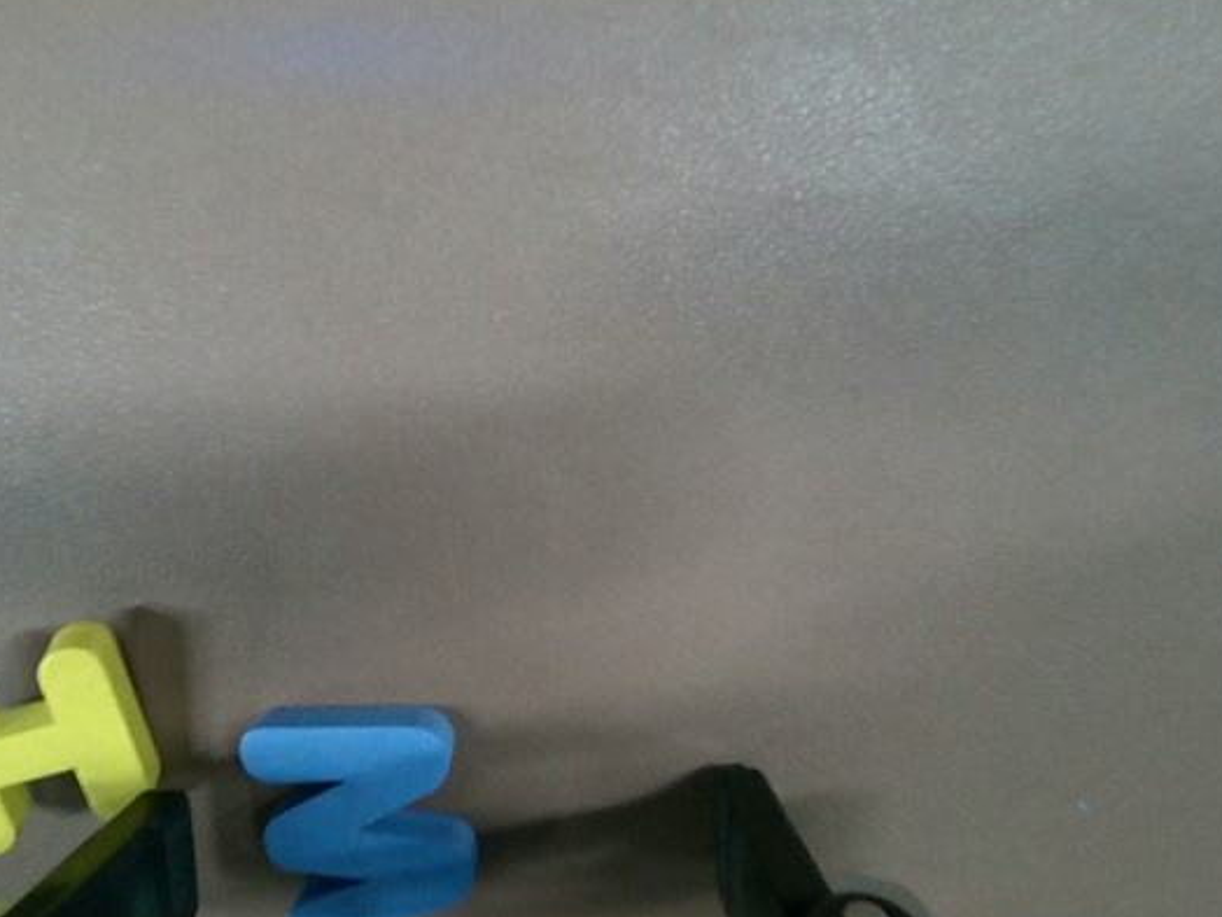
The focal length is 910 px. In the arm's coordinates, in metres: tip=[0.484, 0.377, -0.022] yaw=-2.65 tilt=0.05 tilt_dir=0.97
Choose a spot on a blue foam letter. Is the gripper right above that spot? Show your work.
Blue foam letter: at (381, 862)
Where the gripper would land: (453, 784)
Error right in the image ≈ -0.010 m
Error up in the image ≈ -0.002 m
Image right, in the arm's axes = (cos(yaw), sin(yaw)) = (cos(-2.65), sin(-2.65)) = (-0.882, -0.472)
Image up, in the arm's axes = (-sin(yaw), cos(yaw)) = (0.472, -0.882)
Move = error right * image right + error up * image up = -0.010 * (-0.882, -0.472) + (-0.002) * (0.472, -0.882) = (0.008, 0.006) m
Goal = tip + move = (0.484, 0.377) + (0.008, 0.006) = (0.492, 0.383) m
Distance to move = sqrt(0.008^2 + 0.006^2) = 0.010 m
Lined up (within 0.02 m)? 0.010 < 0.02, so yes
